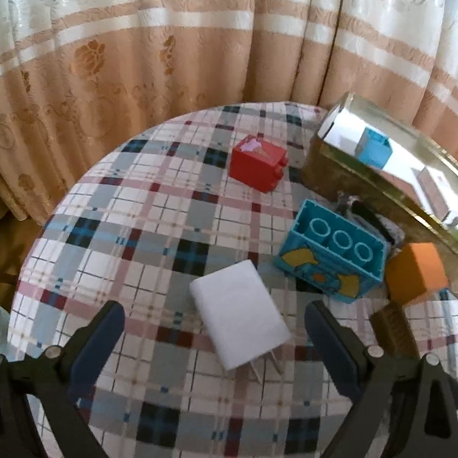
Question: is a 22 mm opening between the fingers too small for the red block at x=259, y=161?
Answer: yes

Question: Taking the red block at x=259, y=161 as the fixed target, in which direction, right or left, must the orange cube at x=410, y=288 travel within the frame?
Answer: left

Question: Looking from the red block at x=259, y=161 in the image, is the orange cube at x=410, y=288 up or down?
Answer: down

